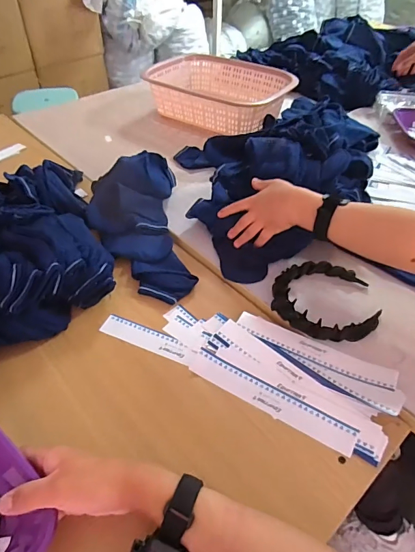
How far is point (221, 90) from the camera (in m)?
1.01
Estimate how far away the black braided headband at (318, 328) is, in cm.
58.9
